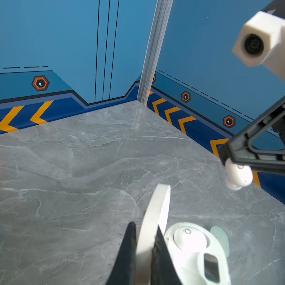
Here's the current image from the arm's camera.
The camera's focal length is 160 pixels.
[request] Which has more distance from the camera: the white earbud at (238, 175) or point (137, 197)?
[reply] Point (137, 197), by depth.
[request] How far does the camera sit from point (248, 25)?
[reply] It's about 5.5 inches away.
[request] Compute the depth of point (96, 81) in camera coordinates.
[reply] It's 23.8 inches away.
[request] Is point (268, 216) further away from the camera than point (125, 207)?
[reply] yes
[request] What distance separates point (35, 107) from the camera?
[reply] That's 19.5 inches.
[request] Tell me how far into the scene point (21, 102) sits, measured from the camera.
[reply] Around 18.1 inches.
